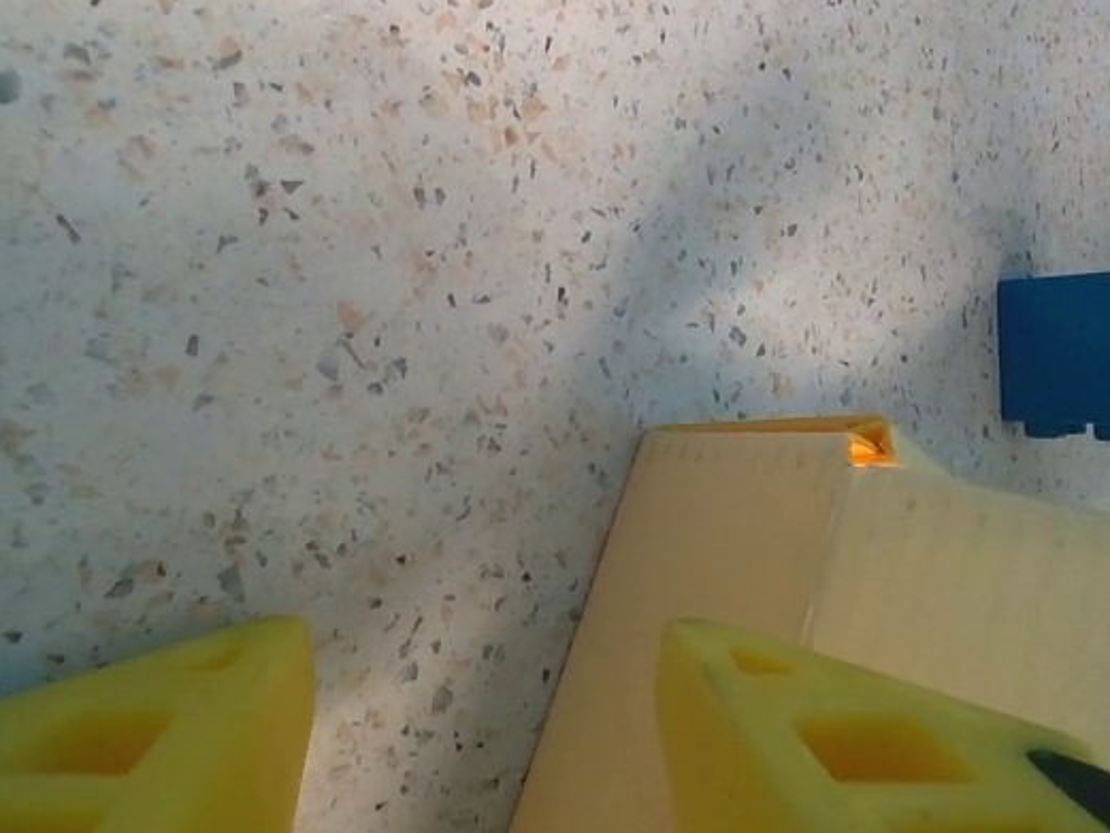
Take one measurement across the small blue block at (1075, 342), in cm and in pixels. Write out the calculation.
Physical size ~ 4.1 cm
Edge pixels: (1075, 275), (1075, 433)
Apparent size = 433 - 275 = 158 px
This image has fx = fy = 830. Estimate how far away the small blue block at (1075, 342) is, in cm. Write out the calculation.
Distance from the camera = focal length * physical size / apparent size = 830 * 4.1 / 158 = 21.5 cm
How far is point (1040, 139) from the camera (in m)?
0.246
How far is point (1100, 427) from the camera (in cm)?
21.3
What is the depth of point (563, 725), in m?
0.120
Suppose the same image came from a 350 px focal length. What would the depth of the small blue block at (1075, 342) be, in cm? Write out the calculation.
Distance from the camera = focal length * physical size / apparent size = 350 * 4.1 / 158 = 9.1 cm
